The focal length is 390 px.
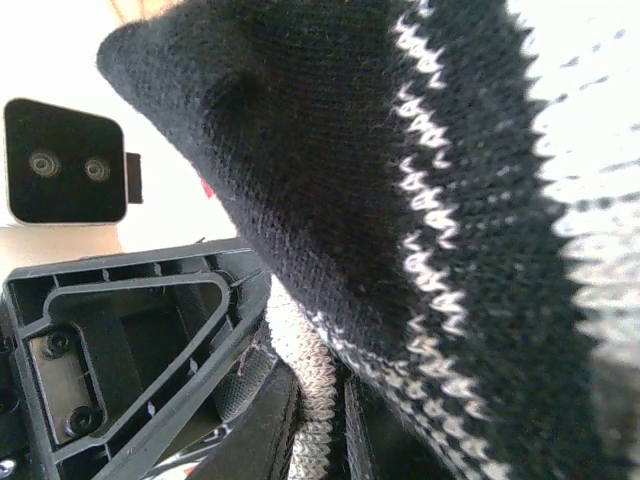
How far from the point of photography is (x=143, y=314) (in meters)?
0.126

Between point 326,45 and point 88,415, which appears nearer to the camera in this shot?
point 326,45

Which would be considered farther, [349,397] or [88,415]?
[88,415]

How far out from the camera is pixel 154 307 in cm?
12.9

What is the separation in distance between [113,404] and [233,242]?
0.059m

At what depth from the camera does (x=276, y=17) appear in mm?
64

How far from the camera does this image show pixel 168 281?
0.357 ft

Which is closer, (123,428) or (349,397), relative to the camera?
(349,397)

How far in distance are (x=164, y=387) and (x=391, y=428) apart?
0.069 metres

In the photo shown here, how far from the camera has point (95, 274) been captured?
0.114 meters

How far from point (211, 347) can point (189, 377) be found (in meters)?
0.010

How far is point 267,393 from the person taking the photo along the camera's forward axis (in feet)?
0.229

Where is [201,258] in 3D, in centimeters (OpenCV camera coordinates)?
(-3.1, 0.6, 10.6)

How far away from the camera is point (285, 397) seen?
2.72 inches

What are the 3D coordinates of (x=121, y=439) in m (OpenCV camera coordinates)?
(-0.054, 0.055, 0.106)

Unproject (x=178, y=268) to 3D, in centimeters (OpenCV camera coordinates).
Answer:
(-3.9, 0.9, 11.0)

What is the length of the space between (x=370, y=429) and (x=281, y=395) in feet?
0.057

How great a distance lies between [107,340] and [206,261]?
0.042m

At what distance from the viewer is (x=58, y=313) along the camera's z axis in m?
0.112

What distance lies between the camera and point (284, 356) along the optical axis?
0.255ft
